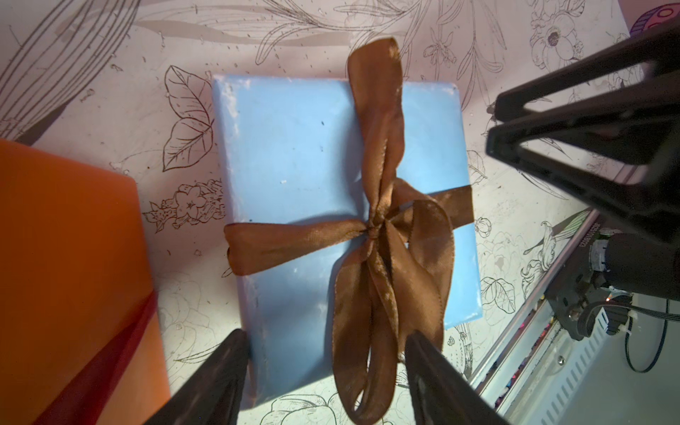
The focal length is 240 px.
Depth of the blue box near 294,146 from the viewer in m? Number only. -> 0.104
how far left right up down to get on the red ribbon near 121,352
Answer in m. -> 0.088 left, 0.008 down
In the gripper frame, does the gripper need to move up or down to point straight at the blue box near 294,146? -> up
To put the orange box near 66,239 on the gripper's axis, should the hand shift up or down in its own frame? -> up
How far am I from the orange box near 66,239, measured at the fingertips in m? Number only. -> 0.103
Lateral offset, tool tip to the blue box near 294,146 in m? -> 0.016 left
